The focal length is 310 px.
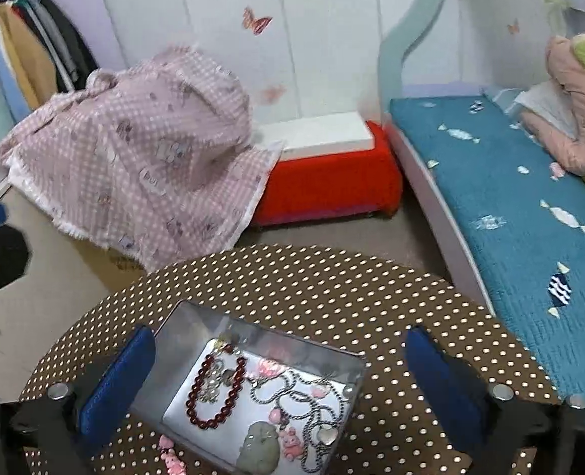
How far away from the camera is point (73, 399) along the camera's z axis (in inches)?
2.34

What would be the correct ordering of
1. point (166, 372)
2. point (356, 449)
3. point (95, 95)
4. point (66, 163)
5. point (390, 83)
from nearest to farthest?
point (356, 449)
point (166, 372)
point (66, 163)
point (95, 95)
point (390, 83)

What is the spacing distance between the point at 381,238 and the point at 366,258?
100.9 centimetres

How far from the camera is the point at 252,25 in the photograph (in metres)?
1.068

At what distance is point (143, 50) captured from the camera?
1.085m

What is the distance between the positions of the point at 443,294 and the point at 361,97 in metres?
1.257

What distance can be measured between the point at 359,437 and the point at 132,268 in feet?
3.247

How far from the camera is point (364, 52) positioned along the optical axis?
1.146 metres

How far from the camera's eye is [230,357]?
24.9cm

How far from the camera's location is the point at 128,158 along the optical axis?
0.674 metres

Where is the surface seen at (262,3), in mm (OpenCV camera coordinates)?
(-112, -953, 1002)

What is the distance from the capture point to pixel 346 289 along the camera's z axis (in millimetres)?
286

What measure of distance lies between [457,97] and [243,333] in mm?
1484

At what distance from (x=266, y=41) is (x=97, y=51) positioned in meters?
0.759

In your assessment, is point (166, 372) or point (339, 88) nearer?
point (166, 372)

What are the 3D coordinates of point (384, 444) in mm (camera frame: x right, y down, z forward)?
(67, 147, 179)

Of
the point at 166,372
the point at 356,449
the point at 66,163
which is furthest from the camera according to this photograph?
the point at 66,163

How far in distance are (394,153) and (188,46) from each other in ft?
3.245

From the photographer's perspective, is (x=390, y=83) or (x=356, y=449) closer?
(x=356, y=449)

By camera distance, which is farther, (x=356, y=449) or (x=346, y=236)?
(x=346, y=236)

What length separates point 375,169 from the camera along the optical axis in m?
1.159

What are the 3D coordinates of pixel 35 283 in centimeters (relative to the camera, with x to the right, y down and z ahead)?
(-82.2, 14.7, 74.1)

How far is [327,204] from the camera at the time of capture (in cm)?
126.6
